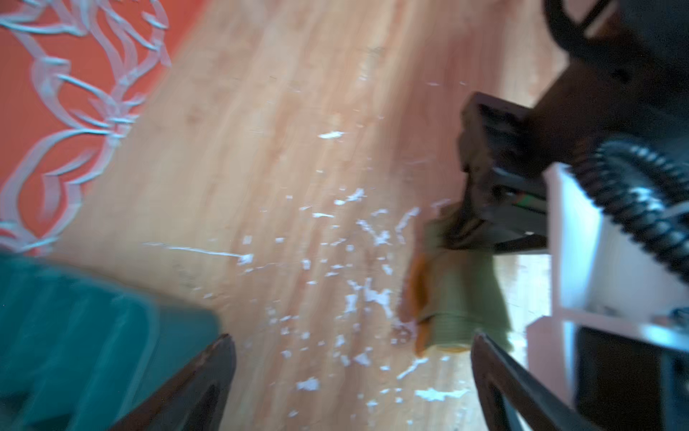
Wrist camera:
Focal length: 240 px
1. How long would a straight line from the point at column 527, row 237 to the point at column 360, row 245 be? In inches, please. Digits only.
5.7
2. Please tell me the depth of the point at column 258, row 354 as seen from the camera. In inches, please. Digits only.
9.4
3. Which is farther from the spot the photo was taken from, the point at column 494, row 375 or the point at column 360, row 245?
point at column 360, row 245
4. How far away does the point at column 527, row 237 sit from the point where this was shot? In inches, please. Digits only.
5.7
5. Now determine: the point at column 242, row 65 or the point at column 264, row 357, which is farther from the camera?
point at column 242, row 65
6. Is the point at column 516, row 296 in excess of 4 inches from the lens? True or false?
True.
